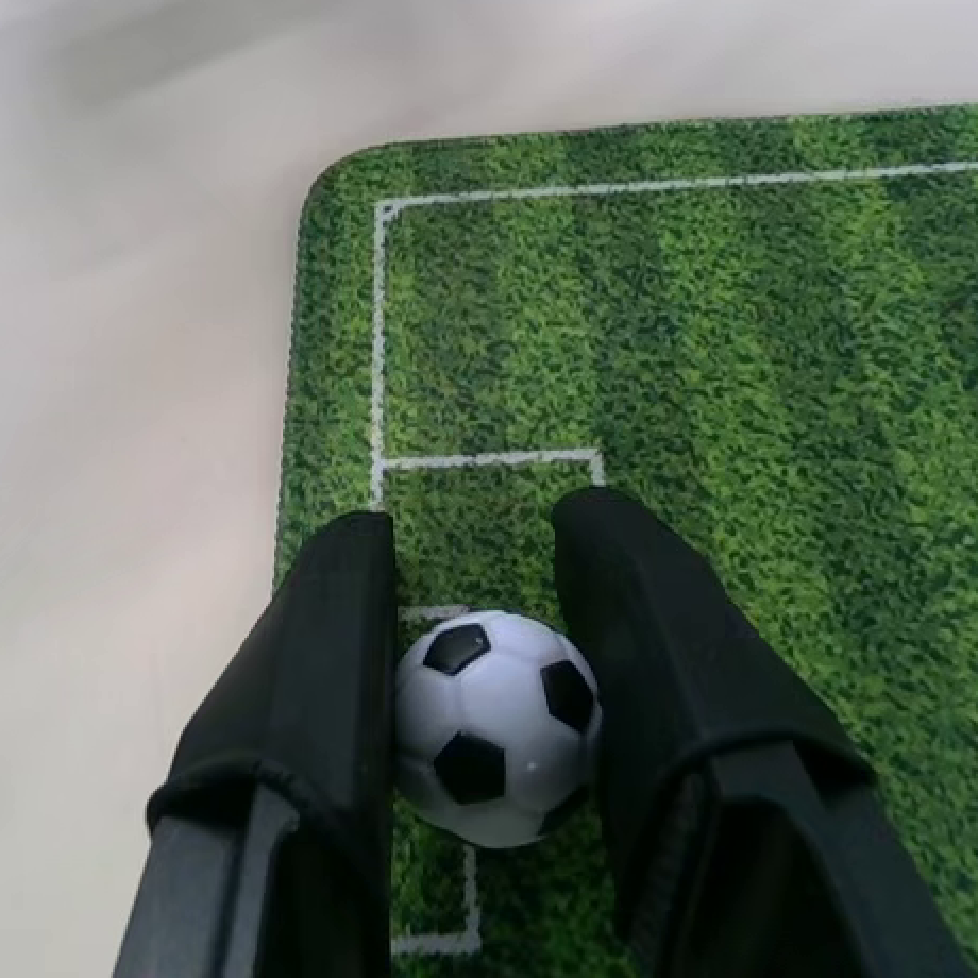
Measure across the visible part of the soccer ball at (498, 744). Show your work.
Actual size ≈ 2.2 cm
Edges: (498, 611), (498, 849)
Apparent size = 849 - 611 = 238 px
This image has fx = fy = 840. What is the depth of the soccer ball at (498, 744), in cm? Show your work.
Distance from the camera = focal length * actual size / apparent size = 840 * 2.2 / 238 = 7.8 cm
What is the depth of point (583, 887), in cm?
8.8
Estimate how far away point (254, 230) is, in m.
0.143
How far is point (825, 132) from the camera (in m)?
0.139
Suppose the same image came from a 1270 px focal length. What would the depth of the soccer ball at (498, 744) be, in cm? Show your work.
Distance from the camera = focal length * actual size / apparent size = 1270 * 2.2 / 238 = 11.7 cm
